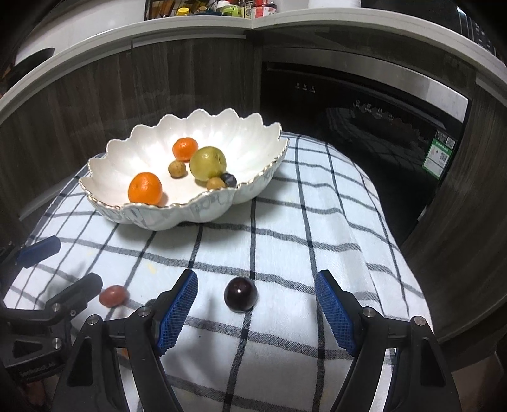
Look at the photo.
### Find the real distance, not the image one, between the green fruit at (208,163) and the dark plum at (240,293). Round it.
16 centimetres

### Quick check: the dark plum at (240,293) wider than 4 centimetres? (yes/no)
no

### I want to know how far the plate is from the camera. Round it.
29 centimetres

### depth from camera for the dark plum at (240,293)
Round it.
13 centimetres

